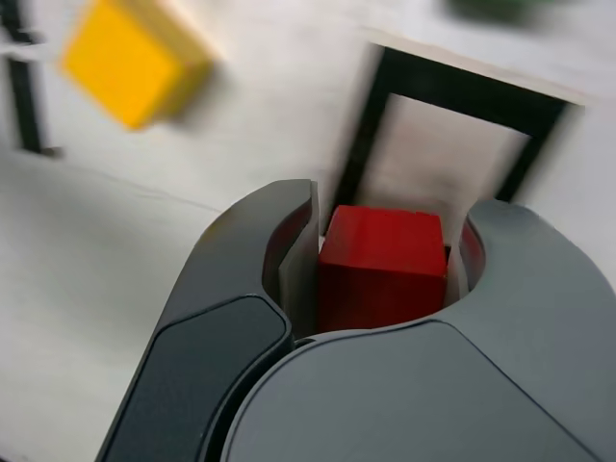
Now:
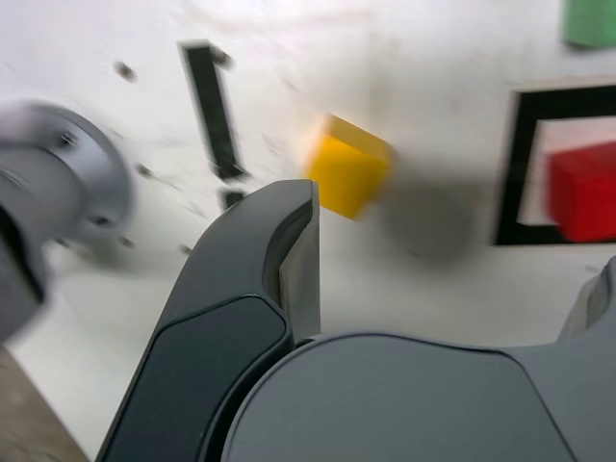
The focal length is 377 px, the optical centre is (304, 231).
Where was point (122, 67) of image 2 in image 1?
out of view
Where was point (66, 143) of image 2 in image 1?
out of view
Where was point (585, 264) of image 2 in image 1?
hidden
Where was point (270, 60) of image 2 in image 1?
out of view
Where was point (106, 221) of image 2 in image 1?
out of view
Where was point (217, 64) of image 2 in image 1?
out of view
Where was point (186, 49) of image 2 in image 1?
out of view
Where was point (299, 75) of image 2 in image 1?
out of view
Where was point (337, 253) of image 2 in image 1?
[160, 200]
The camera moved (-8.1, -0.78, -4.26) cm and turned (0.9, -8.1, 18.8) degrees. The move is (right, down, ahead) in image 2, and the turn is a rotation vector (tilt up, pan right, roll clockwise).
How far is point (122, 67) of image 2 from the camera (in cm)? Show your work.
Match in image 1: out of view, so can't triangulate
Estimated depth: about 23.1 cm
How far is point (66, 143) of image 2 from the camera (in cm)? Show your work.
Match in image 1: out of view, so can't triangulate
Estimated depth: about 24.7 cm
